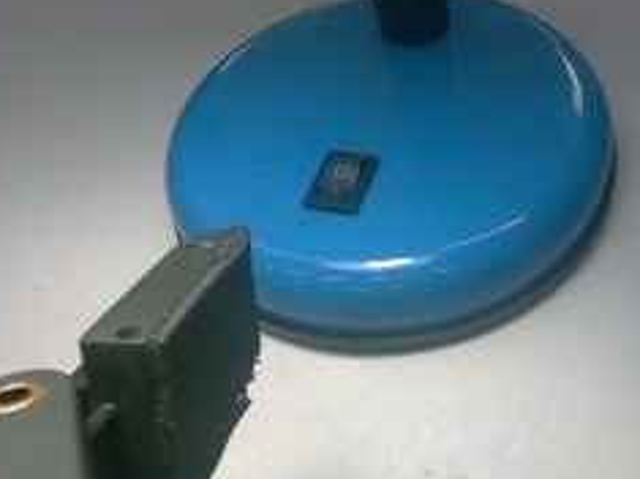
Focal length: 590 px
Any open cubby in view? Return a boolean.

false

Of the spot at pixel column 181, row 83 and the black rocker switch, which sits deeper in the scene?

the spot at pixel column 181, row 83

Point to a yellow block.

not found

